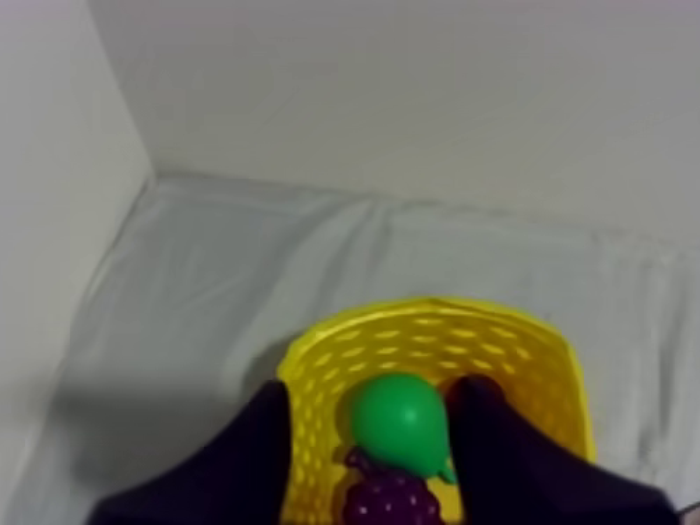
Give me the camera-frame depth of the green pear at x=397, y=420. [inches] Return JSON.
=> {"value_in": 14.3}
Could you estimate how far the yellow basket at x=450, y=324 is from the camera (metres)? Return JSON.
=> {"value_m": 0.379}
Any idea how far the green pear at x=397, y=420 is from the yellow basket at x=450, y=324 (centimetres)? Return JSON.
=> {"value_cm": 7.8}
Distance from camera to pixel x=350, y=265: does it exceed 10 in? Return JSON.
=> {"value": true}
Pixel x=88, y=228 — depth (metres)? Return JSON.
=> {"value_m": 0.498}
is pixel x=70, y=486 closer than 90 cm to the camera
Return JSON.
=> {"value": true}
